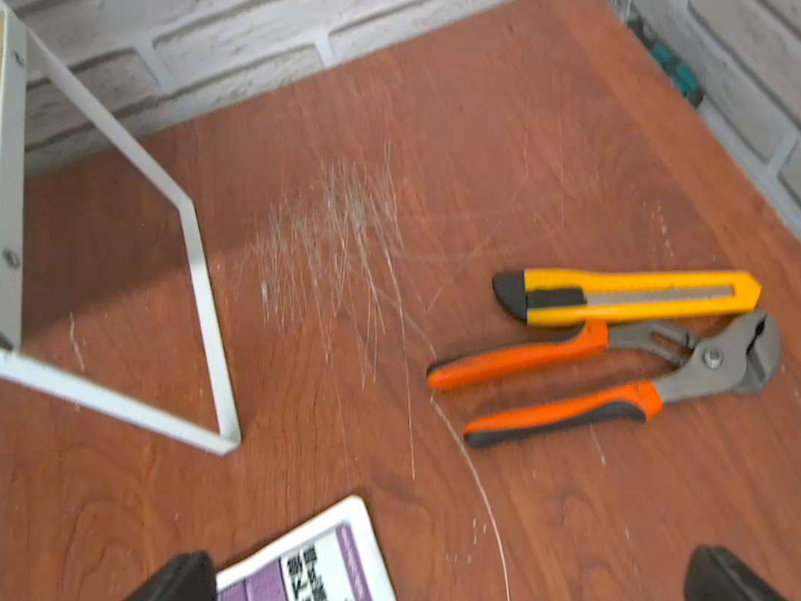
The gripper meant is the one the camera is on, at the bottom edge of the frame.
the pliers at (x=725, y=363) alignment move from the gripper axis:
Right 157 millimeters, down 74 millimeters.
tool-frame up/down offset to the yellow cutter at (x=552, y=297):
Down 51 millimeters.
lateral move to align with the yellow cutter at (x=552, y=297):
Right 60 millimeters.
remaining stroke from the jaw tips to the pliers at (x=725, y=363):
183 millimeters.
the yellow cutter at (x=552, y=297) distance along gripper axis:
217 millimeters.
